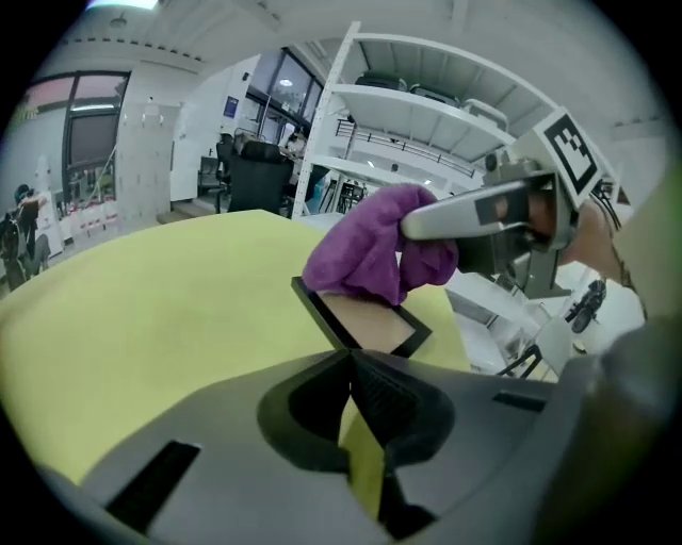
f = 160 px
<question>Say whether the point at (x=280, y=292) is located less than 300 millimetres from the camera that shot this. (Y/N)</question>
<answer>Y</answer>
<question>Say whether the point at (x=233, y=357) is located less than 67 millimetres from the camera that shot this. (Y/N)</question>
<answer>N</answer>
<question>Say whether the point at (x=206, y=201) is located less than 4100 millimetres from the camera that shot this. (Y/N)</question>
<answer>Y</answer>
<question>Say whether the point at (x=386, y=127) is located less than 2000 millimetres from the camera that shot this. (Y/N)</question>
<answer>Y</answer>
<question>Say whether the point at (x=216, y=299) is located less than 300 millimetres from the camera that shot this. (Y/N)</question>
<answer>Y</answer>
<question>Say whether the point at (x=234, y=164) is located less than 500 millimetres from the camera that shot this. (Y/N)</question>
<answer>N</answer>
